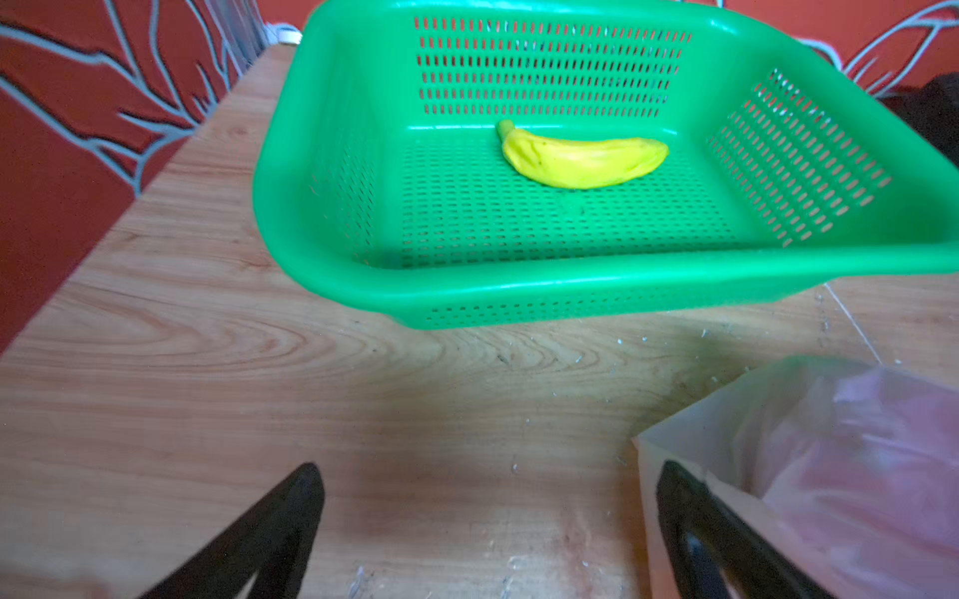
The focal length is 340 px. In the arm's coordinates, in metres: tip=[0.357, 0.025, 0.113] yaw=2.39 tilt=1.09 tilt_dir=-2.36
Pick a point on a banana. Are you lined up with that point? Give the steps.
Banana: pixel (581, 161)
Going straight down, the gripper lands at: (470, 512)
Gap right in the picture ≈ 0.082 m
Gap up in the picture ≈ 0.222 m
Picture right, in the arm's axes = (cos(yaw), sin(yaw)) = (cos(2.39), sin(2.39)) = (-0.731, 0.683)
Picture up, in the arm's axes = (-sin(yaw), cos(yaw)) = (-0.683, -0.731)
Move = gap right × picture right + gap up × picture up = 0.082 × (-0.731, 0.683) + 0.222 × (-0.683, -0.731) = (-0.212, -0.106) m
New position = tip + move = (0.357, 0.025) + (-0.212, -0.106) = (0.145, -0.081) m
Length of the move = √((-0.212)² + (-0.106)²) = 0.237 m
Lined up (within 0.02 m)? 0.237 ≥ 0.02, so no
